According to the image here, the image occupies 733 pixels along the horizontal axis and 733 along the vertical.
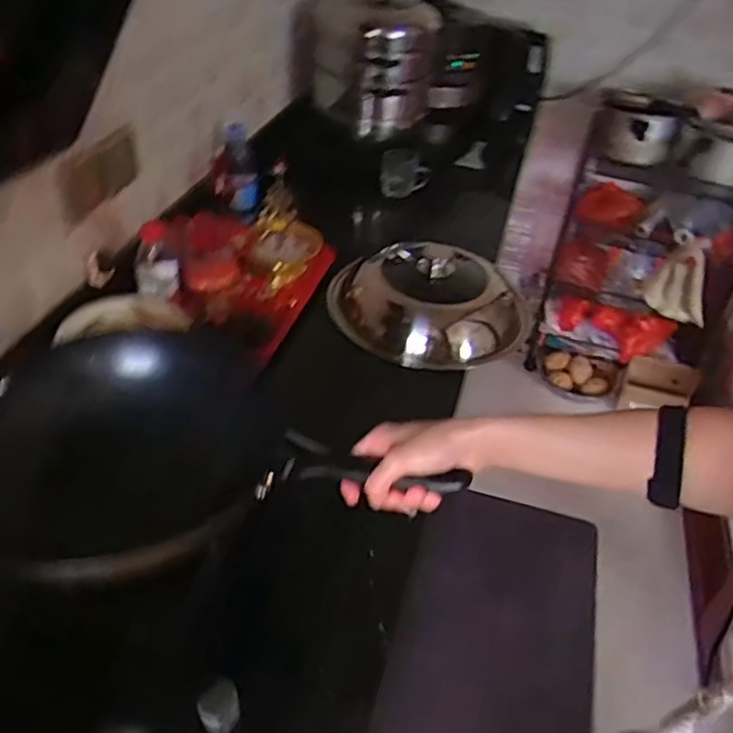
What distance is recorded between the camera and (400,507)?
61.4 cm

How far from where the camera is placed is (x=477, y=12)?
1.907 m

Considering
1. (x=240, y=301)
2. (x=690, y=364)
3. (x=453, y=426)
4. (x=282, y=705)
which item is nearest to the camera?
(x=453, y=426)

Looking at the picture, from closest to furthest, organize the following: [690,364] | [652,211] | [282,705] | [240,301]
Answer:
[240,301], [282,705], [652,211], [690,364]

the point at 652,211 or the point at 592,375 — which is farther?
the point at 592,375

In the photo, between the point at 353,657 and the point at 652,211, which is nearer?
the point at 353,657

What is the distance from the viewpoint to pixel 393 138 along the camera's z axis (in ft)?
5.668

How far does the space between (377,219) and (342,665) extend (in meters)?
1.198

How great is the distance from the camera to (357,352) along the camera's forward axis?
1149 mm

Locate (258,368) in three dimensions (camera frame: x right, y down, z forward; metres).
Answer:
(-0.164, 0.003, 1.044)

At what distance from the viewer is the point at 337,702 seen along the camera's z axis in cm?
142.7

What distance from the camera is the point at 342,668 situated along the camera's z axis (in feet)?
4.727

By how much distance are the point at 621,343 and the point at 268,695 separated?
1659 millimetres

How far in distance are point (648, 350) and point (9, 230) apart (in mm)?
2063

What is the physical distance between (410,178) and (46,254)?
924 millimetres

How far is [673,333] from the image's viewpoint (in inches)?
89.31

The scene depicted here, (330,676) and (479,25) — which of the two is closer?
(330,676)

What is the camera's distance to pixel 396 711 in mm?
1444

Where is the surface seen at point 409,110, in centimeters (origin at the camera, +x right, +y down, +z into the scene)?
(11.3, -67.9, 182.4)

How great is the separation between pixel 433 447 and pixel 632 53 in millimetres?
1940

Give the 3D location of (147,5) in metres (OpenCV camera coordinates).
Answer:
(-0.337, -0.555, 1.057)

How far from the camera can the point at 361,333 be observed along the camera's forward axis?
121.2 centimetres

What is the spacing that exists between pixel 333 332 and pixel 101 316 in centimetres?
38.1
